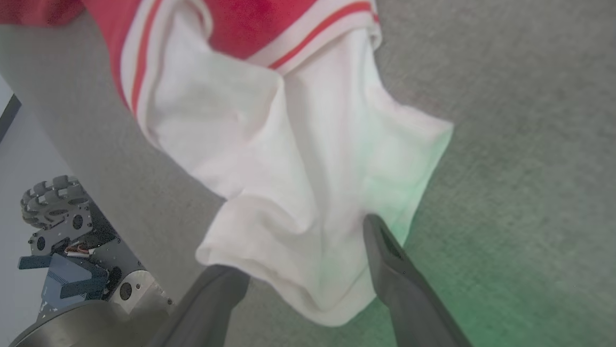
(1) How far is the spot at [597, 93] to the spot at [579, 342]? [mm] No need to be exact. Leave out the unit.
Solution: 76
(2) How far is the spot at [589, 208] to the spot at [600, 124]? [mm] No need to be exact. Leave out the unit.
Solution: 25
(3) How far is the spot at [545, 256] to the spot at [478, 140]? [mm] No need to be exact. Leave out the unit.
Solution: 41
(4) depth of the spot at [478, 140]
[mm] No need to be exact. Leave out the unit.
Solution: 85
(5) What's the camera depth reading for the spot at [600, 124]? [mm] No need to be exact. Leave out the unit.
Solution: 76
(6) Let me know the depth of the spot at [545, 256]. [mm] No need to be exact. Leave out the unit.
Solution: 79
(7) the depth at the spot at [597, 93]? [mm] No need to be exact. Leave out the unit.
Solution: 77
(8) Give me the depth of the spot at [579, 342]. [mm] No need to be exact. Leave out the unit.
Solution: 75
